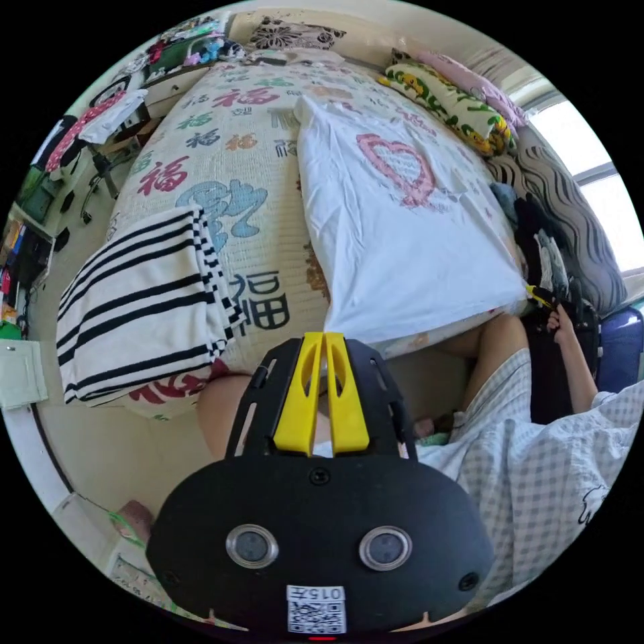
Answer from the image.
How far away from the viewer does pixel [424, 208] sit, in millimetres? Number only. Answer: 353
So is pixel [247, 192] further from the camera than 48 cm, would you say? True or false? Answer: False
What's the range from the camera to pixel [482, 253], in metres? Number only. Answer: 0.407
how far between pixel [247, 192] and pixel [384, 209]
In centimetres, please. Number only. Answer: 25.6
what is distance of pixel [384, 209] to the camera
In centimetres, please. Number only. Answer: 31.5
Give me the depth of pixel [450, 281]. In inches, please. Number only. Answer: 13.5
